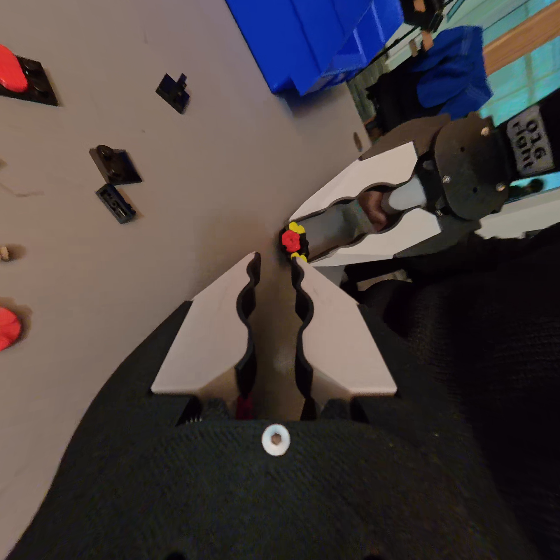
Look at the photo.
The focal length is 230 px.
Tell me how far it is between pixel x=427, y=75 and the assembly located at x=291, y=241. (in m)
2.436 m.
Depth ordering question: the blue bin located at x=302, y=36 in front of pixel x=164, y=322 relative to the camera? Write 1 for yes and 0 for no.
0
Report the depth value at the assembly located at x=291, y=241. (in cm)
16.8 cm.
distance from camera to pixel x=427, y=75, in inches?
68.9 in.
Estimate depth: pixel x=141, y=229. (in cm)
11.9 cm.
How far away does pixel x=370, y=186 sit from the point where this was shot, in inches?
6.7 in.
